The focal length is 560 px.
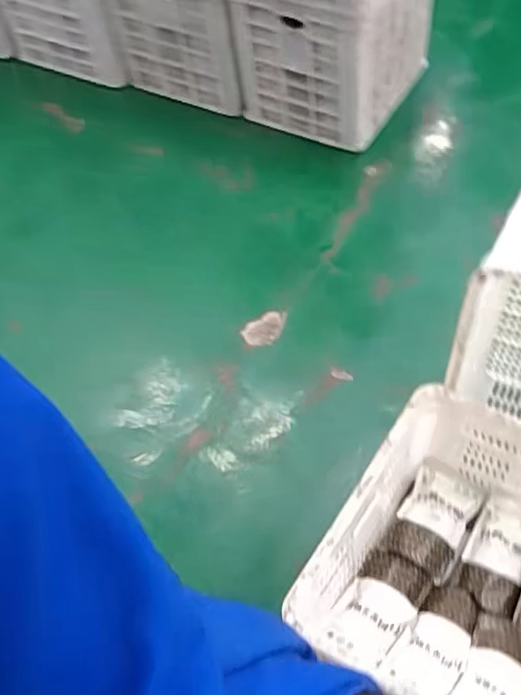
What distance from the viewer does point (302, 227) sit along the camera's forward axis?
1.753 m

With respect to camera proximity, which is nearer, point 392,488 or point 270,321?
point 392,488

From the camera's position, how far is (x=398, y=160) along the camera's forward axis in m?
1.840

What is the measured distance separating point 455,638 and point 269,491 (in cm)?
49.4

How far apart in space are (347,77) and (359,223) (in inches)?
17.81

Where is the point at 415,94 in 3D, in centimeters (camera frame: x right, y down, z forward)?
(54.3, -81.6, 203.8)

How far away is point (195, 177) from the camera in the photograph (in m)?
1.923

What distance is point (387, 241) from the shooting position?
1623 millimetres

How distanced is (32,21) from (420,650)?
7.538 feet

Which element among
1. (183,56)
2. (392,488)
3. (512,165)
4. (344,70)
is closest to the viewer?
(392,488)

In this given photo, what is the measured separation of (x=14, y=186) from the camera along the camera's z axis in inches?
79.35

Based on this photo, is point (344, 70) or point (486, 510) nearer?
point (486, 510)

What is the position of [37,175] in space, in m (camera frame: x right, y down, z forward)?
(-0.635, -0.471, 2.009)

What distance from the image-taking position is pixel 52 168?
2019 mm

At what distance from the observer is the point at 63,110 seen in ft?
7.215

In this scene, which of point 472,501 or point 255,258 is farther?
point 255,258

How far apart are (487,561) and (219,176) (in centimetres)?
145.4

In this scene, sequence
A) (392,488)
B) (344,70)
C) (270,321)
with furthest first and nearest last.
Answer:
1. (344,70)
2. (270,321)
3. (392,488)

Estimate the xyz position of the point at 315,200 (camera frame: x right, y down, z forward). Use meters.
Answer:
(0.182, -0.408, 1.790)

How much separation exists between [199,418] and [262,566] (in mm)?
378

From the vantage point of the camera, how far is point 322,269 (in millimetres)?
1636

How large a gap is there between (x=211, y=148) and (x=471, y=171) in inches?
32.57

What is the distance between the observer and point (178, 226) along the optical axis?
1878mm
